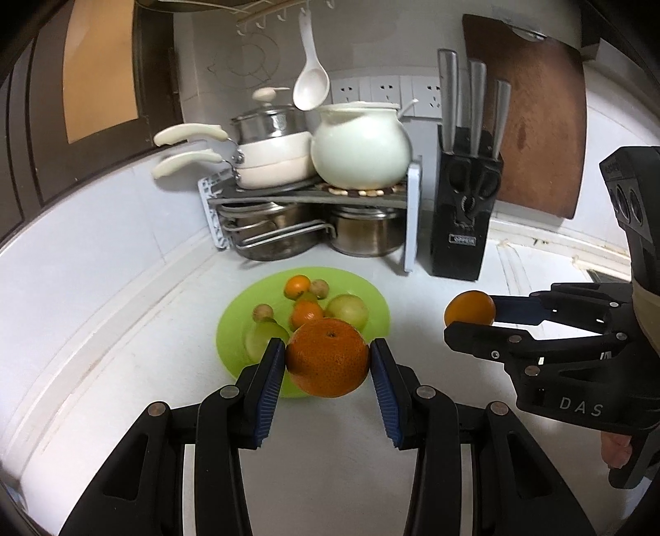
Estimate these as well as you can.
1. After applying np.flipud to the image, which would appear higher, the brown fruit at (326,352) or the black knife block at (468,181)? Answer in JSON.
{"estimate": "the brown fruit"}
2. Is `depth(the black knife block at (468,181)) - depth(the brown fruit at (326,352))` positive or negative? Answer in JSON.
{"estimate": "positive"}
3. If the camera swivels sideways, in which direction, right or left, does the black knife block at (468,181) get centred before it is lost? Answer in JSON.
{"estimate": "right"}
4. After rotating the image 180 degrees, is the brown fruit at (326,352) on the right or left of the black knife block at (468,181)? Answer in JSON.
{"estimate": "right"}
